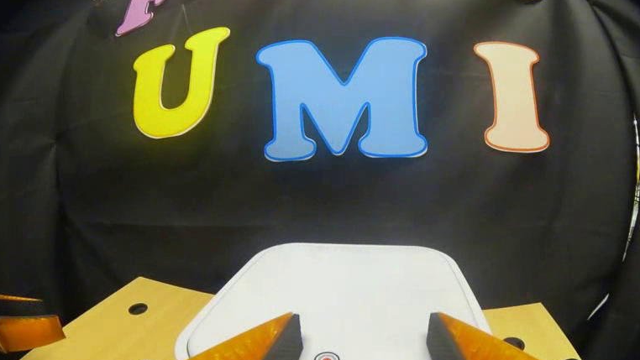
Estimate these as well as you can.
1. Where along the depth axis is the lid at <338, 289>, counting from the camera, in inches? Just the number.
8.1
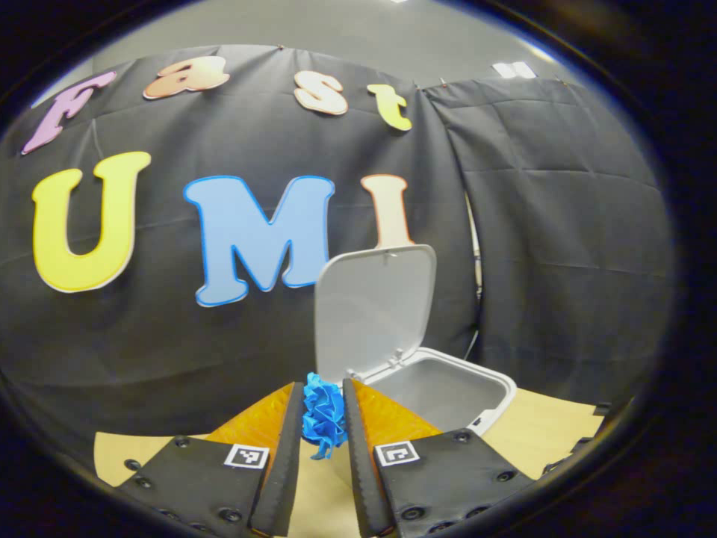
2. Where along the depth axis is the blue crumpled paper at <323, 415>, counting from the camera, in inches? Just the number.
4.6
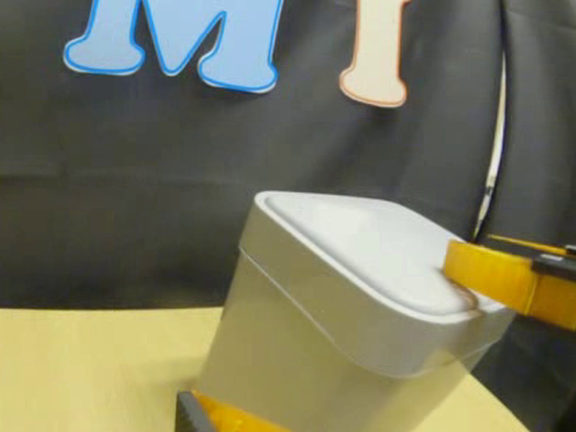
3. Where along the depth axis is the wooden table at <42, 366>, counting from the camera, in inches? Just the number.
17.6
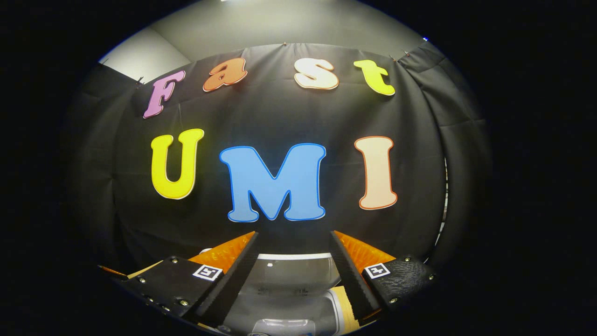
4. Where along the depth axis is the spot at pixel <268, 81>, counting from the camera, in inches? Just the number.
18.7
